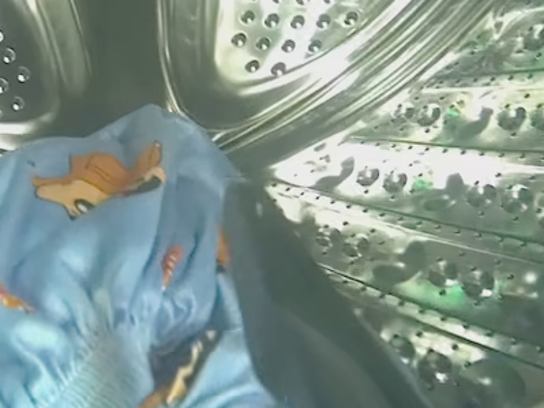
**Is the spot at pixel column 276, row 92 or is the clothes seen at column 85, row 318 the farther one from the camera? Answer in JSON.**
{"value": "spot at pixel column 276, row 92"}

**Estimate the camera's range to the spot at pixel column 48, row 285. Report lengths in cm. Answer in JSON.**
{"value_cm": 15.1}

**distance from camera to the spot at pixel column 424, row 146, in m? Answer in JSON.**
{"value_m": 0.375}

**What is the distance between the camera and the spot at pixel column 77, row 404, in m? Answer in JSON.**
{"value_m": 0.136}

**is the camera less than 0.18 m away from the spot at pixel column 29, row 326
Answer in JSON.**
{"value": true}

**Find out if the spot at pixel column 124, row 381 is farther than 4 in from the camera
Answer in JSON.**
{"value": true}

